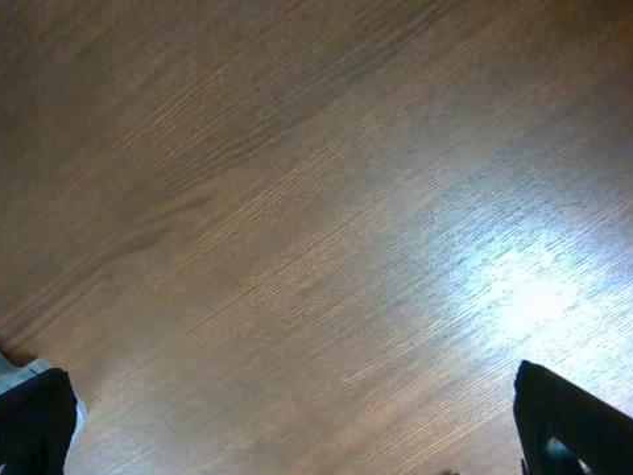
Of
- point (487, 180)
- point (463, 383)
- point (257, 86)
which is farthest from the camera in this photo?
point (463, 383)

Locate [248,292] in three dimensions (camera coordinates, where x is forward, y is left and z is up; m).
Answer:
(0.335, 0.054, -0.043)

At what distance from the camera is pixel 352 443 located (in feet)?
1.229

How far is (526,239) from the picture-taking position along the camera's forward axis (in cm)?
34.2

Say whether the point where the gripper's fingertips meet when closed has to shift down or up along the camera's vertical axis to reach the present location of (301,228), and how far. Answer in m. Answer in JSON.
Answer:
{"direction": "up", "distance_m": 0.041}

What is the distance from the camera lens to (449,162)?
32.3 centimetres

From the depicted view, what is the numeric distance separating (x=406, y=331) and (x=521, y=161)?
155 mm

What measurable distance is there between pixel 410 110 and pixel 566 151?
0.391 ft

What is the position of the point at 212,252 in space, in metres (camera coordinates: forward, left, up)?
(0.325, 0.081, -0.012)

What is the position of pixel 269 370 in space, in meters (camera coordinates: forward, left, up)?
(0.352, 0.039, -0.110)

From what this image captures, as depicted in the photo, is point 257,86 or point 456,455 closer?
point 257,86

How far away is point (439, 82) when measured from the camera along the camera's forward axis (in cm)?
30.9

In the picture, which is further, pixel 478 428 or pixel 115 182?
pixel 478 428

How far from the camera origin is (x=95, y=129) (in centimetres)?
29.8

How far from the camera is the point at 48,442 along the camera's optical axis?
81 millimetres

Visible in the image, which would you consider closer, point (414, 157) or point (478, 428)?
point (414, 157)

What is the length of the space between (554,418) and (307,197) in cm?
25.1

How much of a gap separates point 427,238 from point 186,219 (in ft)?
0.605

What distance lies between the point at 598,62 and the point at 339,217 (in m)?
0.208

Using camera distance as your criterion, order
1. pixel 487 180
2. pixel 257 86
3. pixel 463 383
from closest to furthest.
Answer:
1. pixel 257 86
2. pixel 487 180
3. pixel 463 383

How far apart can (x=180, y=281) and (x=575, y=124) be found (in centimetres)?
31.5

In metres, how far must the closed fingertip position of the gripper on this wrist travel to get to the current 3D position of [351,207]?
0.240

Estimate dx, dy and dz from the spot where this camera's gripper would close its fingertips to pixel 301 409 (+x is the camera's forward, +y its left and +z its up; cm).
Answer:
(26.9, 0.5, -11.2)

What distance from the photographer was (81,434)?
0.354 metres

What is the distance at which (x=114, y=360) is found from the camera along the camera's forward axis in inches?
13.40

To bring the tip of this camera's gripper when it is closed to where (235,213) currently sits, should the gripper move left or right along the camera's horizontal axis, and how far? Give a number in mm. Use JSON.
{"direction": "left", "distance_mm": 53}

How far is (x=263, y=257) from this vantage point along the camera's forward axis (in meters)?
0.329
